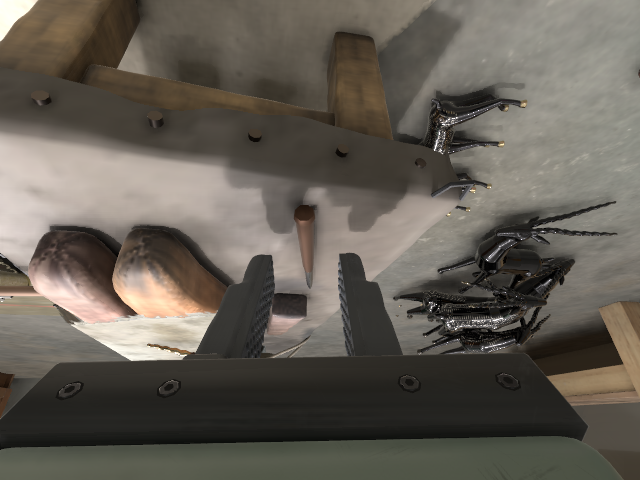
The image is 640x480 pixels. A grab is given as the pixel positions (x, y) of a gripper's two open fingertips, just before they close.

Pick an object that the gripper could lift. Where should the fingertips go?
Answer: [[283, 254], [331, 253]]

